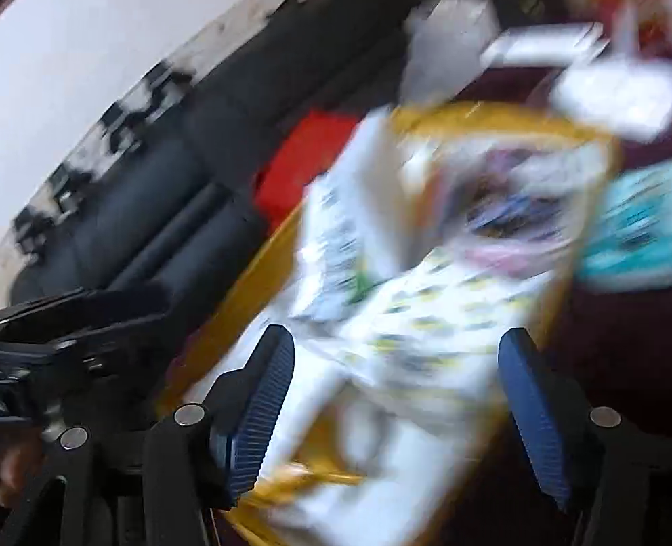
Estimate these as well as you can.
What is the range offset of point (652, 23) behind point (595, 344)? My estimate is 5.6 centimetres.
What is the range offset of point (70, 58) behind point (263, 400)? My estimate is 86.6 centimetres.
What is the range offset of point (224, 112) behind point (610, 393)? My estimate is 89.6 centimetres.
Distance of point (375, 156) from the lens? Somewhere near 20.8 centimetres.
